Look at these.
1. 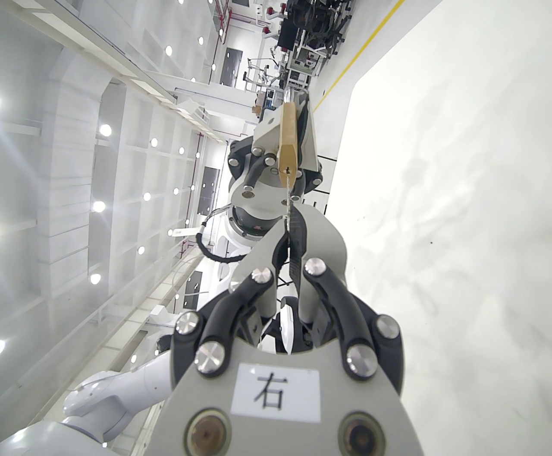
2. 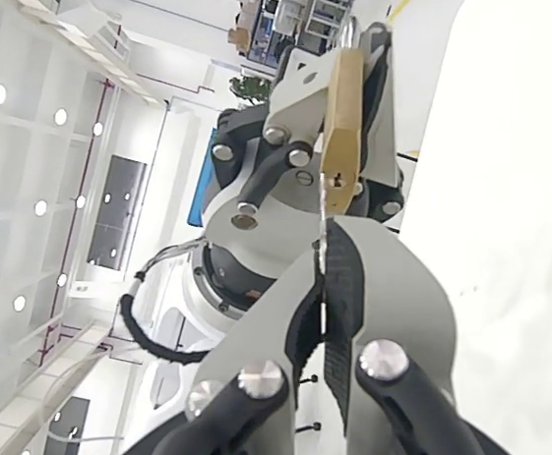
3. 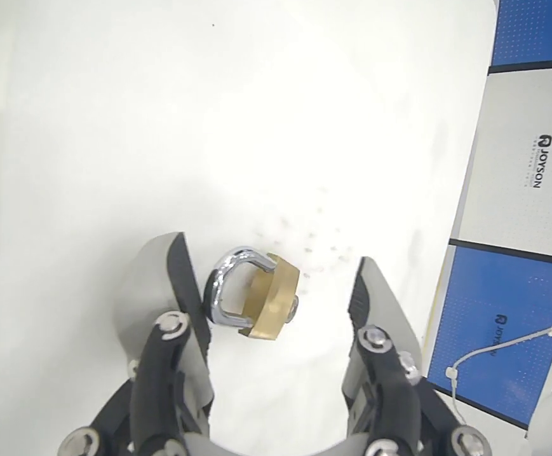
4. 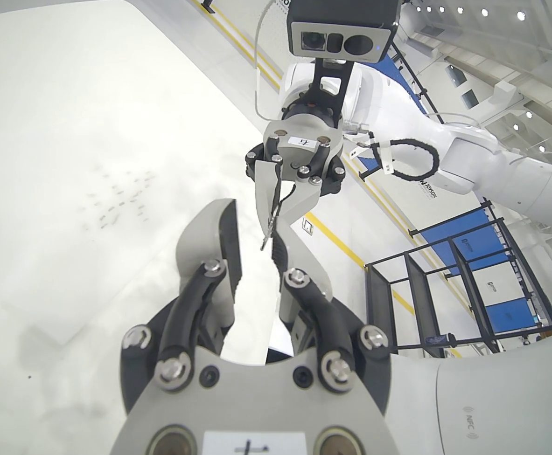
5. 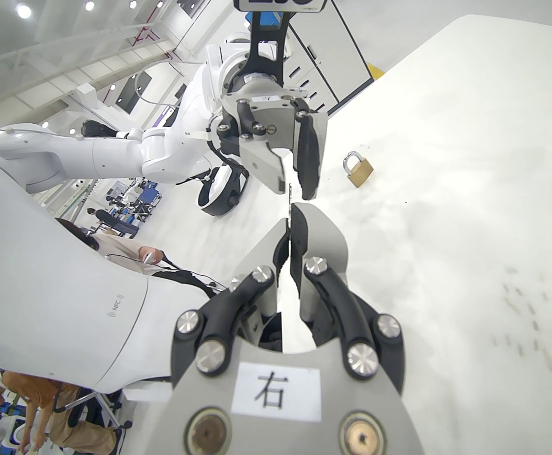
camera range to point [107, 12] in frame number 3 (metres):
0.10
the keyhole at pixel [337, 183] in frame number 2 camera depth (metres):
0.15
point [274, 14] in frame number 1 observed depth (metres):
3.98
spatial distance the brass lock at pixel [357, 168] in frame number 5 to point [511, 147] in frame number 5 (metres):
0.19
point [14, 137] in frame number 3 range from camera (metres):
0.09
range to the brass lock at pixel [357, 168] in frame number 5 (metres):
0.36
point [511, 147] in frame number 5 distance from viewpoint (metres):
0.23
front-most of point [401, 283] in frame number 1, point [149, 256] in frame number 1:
point [401, 283] in frame number 1
